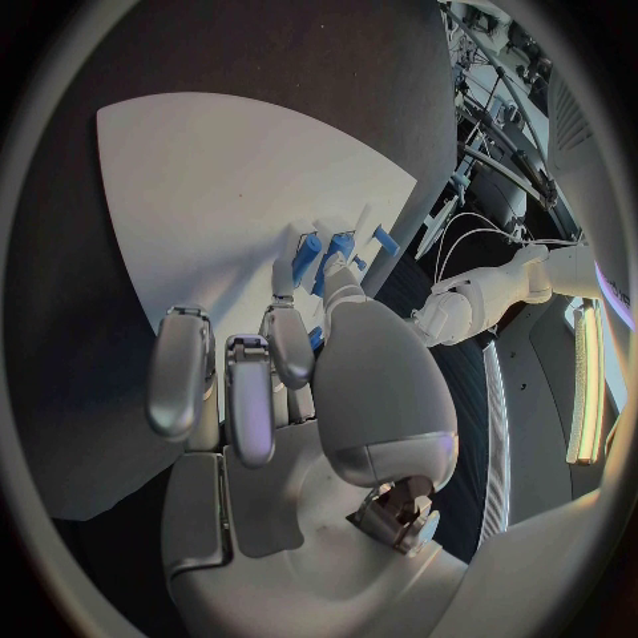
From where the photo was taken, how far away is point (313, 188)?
0.122 metres

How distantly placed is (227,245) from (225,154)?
0.150 ft

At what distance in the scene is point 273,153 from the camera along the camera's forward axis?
0.083 metres

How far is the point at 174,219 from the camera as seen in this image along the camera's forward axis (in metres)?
0.066

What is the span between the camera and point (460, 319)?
0.270 metres

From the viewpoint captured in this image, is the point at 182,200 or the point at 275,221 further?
the point at 275,221

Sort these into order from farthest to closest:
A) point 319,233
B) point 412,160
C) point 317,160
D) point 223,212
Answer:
point 412,160 → point 319,233 → point 317,160 → point 223,212

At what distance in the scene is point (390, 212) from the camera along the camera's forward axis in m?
0.261

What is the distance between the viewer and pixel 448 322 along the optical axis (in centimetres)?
27.9

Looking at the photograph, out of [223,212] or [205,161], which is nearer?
[205,161]

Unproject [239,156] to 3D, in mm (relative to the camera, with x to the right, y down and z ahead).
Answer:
(-38, -66, 72)

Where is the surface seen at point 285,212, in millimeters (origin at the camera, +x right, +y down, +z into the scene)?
(-21, -61, 119)

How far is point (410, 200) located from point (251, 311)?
347mm

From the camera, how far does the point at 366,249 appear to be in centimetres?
27.4

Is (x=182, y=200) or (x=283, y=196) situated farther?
(x=283, y=196)

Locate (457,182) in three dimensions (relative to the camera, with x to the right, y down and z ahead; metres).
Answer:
(1.011, -0.769, 0.875)

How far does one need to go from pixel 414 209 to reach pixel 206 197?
45.4cm

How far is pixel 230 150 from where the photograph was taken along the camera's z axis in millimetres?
66

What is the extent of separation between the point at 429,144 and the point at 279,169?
0.295m

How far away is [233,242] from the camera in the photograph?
0.103m

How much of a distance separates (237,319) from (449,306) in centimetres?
34.7

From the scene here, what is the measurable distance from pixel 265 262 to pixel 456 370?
2124 mm

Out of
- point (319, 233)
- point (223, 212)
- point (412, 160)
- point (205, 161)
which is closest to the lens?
point (205, 161)
